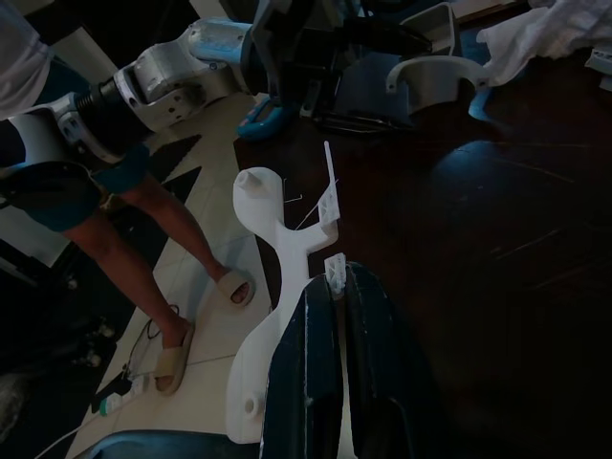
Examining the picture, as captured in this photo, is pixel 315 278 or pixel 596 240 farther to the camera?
pixel 596 240

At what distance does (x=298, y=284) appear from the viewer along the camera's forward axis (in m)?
0.123

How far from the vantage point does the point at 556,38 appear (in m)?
0.260

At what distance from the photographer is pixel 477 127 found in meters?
0.270

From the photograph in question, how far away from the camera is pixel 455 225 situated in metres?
0.210

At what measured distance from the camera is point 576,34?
25.3cm

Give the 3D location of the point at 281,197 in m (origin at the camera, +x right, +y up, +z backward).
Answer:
(-0.010, 0.012, -0.165)

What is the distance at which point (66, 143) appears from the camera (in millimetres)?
319

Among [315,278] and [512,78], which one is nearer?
[315,278]

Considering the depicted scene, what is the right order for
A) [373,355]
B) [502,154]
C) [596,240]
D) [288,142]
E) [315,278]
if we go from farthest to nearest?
[288,142], [502,154], [596,240], [315,278], [373,355]

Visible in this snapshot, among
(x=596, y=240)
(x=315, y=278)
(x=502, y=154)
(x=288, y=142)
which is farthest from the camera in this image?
(x=288, y=142)

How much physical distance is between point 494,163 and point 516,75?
99mm

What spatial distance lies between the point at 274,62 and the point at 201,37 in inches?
3.37

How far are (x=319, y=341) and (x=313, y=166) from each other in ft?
0.878

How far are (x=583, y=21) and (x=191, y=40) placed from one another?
0.872ft

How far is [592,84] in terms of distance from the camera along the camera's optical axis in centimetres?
24.6

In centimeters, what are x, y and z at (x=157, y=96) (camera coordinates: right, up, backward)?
(-11.6, 10.0, -30.2)

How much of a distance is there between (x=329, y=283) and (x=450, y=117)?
23.8 cm

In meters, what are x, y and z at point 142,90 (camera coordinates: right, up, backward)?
(-0.131, 0.107, -0.309)

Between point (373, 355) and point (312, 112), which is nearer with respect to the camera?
point (373, 355)

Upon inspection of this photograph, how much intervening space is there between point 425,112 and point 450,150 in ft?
0.214

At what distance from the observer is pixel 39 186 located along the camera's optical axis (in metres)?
0.310

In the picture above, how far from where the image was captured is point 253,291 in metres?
1.490
